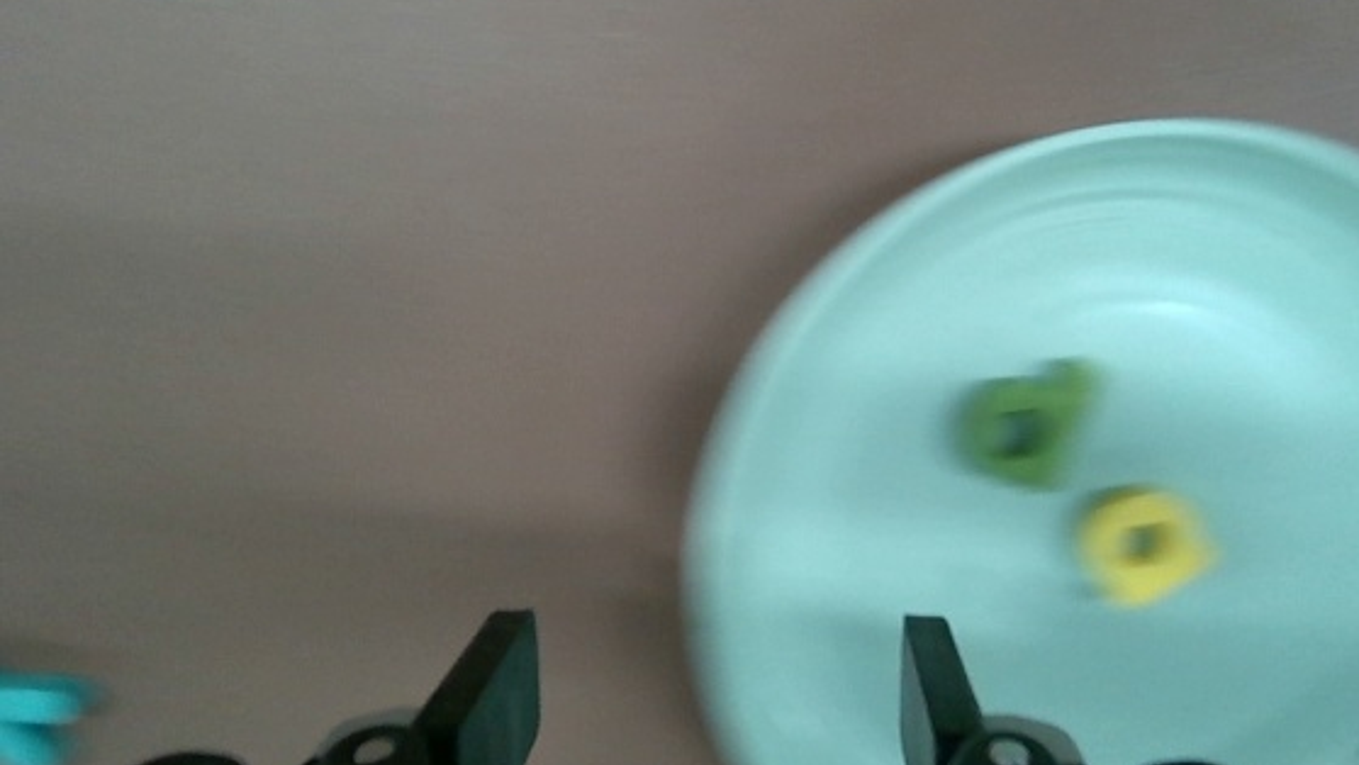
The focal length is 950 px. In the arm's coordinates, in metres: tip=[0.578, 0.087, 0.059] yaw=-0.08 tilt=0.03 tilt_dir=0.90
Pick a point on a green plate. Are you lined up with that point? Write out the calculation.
Green plate: at (1323, 352)
Spot straight below the gripper: (731, 564)
Error right in the image: about 0.141 m
Error up in the image: about 0.045 m
Image right, in the arm's axes = (cos(yaw), sin(yaw)) = (cos(-0.08), sin(-0.08)) = (0.997, -0.080)
Image up, in the arm's axes = (-sin(yaw), cos(yaw)) = (0.080, 0.997)
Move = error right * image right + error up * image up = 0.141 * (0.997, -0.080) + 0.045 * (0.080, 0.997) = (0.144, 0.034) m
Target = tip + move = (0.578, 0.087) + (0.144, 0.034) = (0.722, 0.121) m
Distance to move = sqrt(0.144^2 + 0.034^2) = 0.148 m
Lined up (within 0.02 m)? 0.148 >= 0.02, so no
